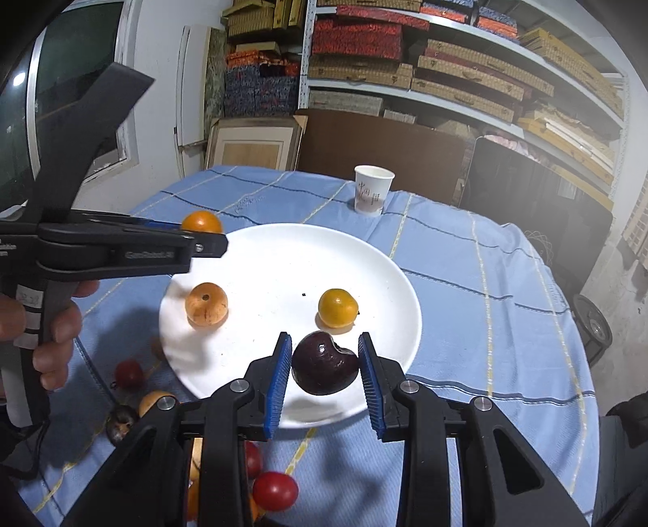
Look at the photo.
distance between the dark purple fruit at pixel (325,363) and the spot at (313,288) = 0.173 m.
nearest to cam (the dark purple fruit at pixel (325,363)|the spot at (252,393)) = The spot at (252,393).
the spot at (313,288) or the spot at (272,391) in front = The spot at (272,391).
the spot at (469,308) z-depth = 0.286 m.
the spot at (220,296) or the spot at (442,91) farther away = The spot at (442,91).
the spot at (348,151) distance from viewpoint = 1.154 m.
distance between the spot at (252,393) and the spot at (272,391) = 0.007 m.
